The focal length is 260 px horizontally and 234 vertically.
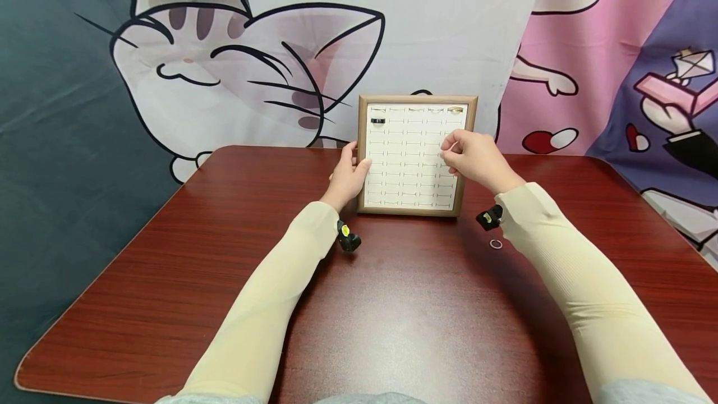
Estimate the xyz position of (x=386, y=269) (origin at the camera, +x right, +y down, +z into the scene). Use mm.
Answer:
(42, 123, 434)

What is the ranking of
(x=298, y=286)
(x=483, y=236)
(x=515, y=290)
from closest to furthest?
(x=298, y=286) < (x=515, y=290) < (x=483, y=236)

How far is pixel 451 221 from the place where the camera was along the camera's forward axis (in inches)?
20.19

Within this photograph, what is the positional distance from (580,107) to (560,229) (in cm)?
45.0

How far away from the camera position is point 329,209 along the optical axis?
15.69 inches

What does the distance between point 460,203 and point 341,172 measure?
23.0cm

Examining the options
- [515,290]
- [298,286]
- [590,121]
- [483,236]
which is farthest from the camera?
[590,121]

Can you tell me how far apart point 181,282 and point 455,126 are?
1.761 feet

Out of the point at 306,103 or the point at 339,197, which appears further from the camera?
the point at 306,103

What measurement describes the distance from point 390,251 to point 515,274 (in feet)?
0.67

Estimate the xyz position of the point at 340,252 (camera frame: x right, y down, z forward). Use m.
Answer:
(-0.035, 0.097, 0.456)

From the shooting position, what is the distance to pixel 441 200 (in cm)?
48.9

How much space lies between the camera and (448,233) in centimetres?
49.2

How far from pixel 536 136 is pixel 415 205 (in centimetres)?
39.2

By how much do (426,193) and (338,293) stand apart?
249 mm

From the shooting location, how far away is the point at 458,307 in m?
0.39

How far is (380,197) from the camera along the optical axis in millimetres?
498

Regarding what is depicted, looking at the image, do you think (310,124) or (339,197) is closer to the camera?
(339,197)

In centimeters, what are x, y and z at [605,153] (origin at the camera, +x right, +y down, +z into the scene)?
(58.7, -12.9, 62.6)

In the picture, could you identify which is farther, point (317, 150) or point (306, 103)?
point (317, 150)

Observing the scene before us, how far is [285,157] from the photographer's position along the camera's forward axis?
688mm

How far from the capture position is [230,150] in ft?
2.36

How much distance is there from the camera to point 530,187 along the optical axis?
1.037 feet
